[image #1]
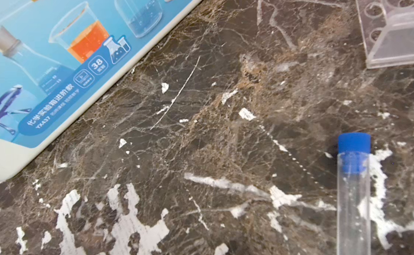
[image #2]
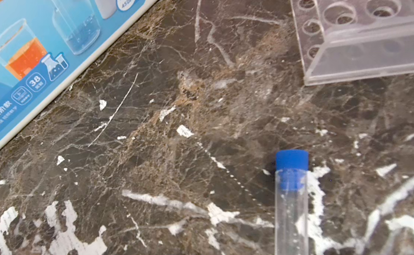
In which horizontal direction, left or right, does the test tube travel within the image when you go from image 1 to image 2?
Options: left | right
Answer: left
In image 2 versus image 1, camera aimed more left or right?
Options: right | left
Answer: right
